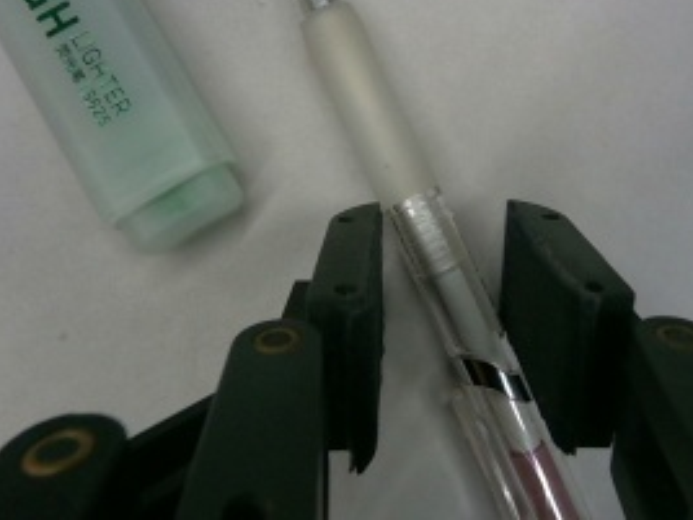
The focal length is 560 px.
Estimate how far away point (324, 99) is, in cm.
11.3
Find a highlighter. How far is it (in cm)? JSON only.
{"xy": [96, 65], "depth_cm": 9.7}
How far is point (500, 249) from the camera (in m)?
0.113
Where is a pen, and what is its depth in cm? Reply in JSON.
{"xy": [438, 254], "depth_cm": 9.2}
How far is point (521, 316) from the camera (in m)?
0.087
